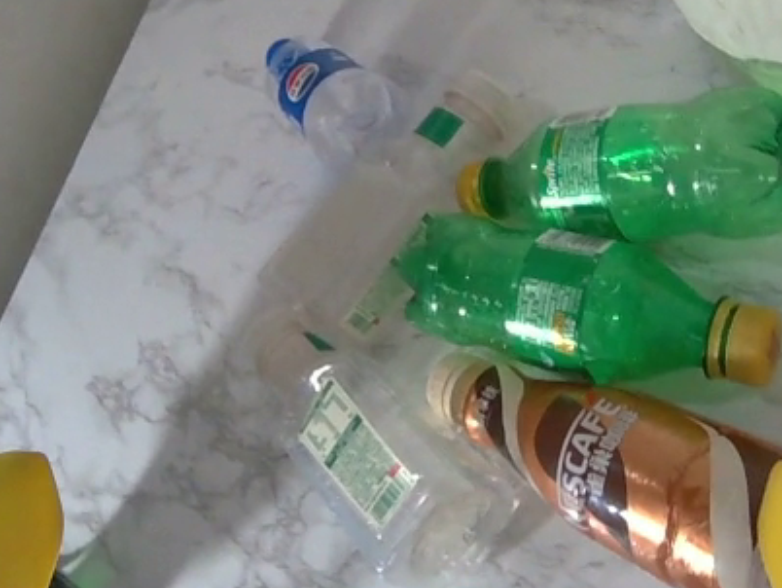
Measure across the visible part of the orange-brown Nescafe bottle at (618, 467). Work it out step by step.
True size ≈ 5.4 cm
Endpoints: (587, 534), (651, 398)
Apparent size = sqrt((651 - 587)^2 + (534 - 398)^2) = 150 px
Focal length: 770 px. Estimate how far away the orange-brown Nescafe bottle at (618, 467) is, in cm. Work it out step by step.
Depth = focal length * true size / apparent size = 770 * 5.4 / 150 = 27.7 cm
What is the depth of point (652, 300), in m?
0.295
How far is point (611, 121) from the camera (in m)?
0.326
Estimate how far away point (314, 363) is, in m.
0.373
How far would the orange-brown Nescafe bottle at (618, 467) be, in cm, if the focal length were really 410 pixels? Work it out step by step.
Depth = focal length * true size / apparent size = 410 * 5.4 / 150 = 14.8 cm
